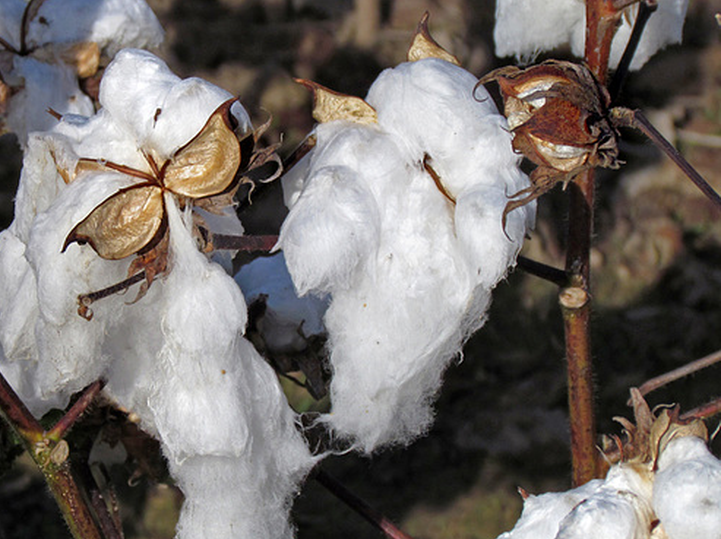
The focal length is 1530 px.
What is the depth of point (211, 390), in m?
0.375
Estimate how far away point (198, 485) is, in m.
0.392
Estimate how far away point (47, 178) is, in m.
0.387
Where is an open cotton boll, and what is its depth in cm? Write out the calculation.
Position in the image: (404, 243)
Endpoints: (366, 450), (433, 59)
Apparent span = √((433 − 366)² + (450 − 59)²) = 397 px
Actual span ≈ 10.0 cm
Depth = focal length × actual span / apparent span = 1530 × 10.0 / 397 = 38.5 cm
